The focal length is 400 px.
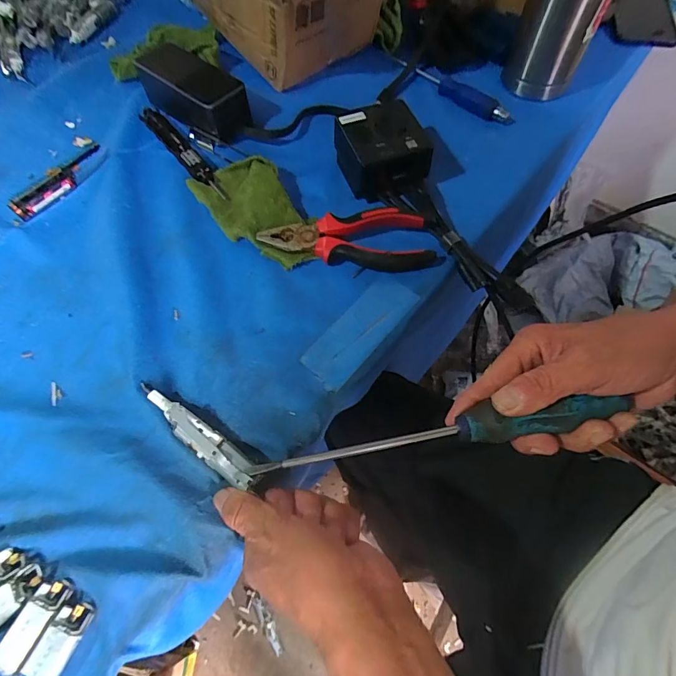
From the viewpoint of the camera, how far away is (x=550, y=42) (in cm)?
41.9

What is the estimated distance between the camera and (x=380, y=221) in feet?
1.190

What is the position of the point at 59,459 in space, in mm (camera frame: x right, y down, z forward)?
(-200, 87, 290)

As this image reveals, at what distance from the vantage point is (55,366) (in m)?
0.328

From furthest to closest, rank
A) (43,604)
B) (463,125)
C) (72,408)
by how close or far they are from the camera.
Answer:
(463,125) → (72,408) → (43,604)

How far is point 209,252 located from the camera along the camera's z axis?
37.8cm

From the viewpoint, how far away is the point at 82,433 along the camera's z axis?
29.7 centimetres

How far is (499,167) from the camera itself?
0.427 meters

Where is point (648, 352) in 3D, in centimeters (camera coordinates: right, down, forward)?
(18.0, 0.8, 23.4)

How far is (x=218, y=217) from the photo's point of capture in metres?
0.392

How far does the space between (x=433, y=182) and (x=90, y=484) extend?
1.296 feet

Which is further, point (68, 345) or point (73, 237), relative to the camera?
point (73, 237)

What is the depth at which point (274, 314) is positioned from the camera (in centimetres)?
34.6

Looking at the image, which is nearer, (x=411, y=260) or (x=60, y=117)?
(x=411, y=260)

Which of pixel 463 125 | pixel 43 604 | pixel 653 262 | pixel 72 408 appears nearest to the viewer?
pixel 43 604

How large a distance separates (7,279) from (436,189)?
41.4 cm

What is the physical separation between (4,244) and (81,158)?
0.121 metres

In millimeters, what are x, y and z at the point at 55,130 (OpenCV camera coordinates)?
(-322, -237, 461)

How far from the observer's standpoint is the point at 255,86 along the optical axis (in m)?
0.477

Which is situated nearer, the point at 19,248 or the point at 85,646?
the point at 85,646

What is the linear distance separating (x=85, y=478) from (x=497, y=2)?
26.48 inches

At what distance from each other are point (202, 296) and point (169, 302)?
0.029m

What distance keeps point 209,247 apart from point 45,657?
0.309m
